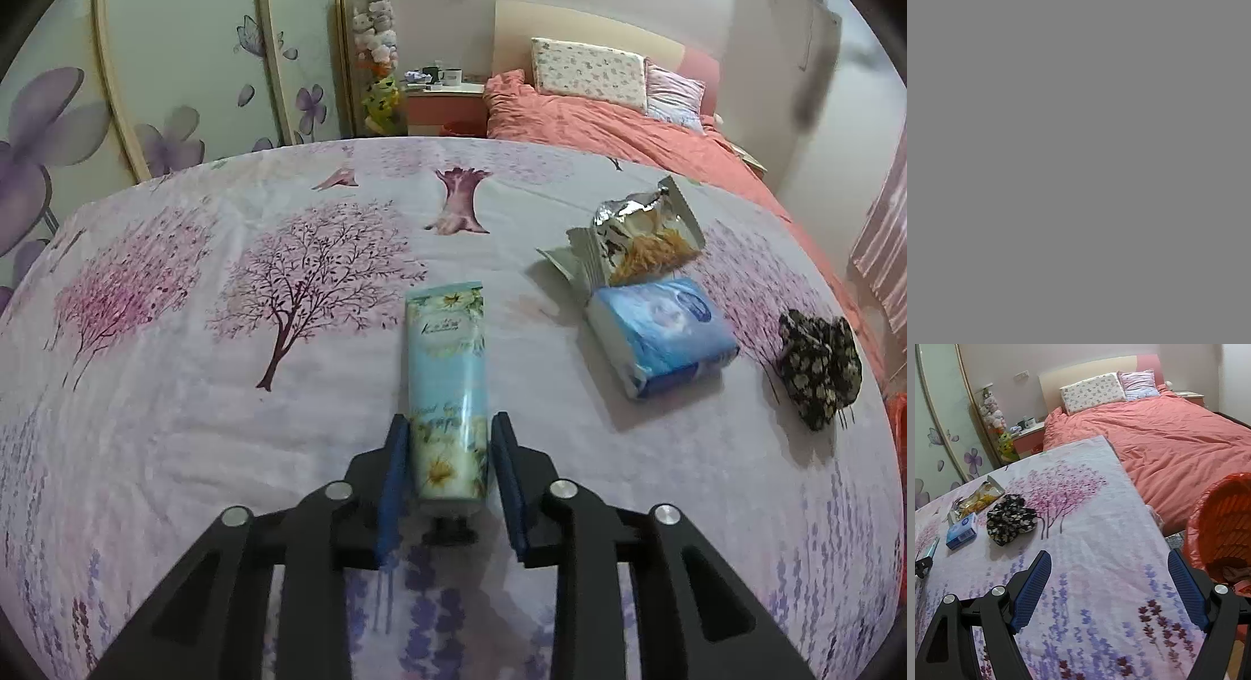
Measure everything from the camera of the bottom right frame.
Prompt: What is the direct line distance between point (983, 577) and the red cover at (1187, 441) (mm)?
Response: 1037 mm

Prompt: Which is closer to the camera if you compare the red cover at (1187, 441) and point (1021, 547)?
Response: point (1021, 547)

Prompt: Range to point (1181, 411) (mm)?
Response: 1204 mm

